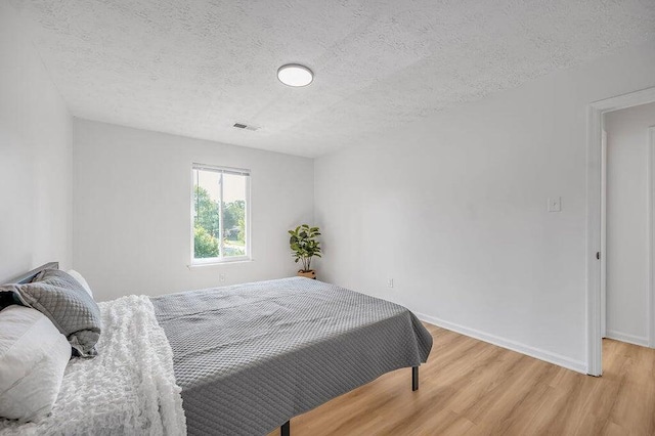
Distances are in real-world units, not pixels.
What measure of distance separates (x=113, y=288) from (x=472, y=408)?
4033 mm

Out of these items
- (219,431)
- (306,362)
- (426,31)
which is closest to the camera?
(219,431)

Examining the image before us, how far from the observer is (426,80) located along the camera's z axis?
256cm

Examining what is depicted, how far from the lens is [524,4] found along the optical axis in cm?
168

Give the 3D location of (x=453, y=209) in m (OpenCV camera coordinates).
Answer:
(1.41, -0.10, 3.23)

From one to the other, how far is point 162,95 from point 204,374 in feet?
8.70

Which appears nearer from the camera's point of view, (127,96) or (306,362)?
(306,362)

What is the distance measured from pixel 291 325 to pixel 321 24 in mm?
1925

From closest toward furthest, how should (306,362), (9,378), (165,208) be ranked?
(9,378)
(306,362)
(165,208)

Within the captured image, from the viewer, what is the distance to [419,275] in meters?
3.59

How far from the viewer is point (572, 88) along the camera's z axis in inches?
94.3

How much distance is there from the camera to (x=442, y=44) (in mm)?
2035

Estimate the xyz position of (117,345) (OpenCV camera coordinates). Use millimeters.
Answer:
(-1055, 639, 1449)

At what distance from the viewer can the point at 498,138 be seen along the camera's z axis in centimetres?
286

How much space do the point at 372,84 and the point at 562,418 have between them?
2.81 meters

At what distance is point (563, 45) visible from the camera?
82.2 inches

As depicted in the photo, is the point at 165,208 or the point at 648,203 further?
the point at 165,208

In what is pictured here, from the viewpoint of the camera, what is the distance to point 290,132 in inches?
156

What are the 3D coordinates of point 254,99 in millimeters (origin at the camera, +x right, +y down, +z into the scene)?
(-738, -1193, 2916)

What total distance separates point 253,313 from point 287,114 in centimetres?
224

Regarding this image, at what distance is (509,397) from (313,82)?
2881mm

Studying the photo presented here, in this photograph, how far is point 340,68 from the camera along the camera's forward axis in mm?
2328

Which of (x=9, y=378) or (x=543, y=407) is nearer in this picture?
(x=9, y=378)
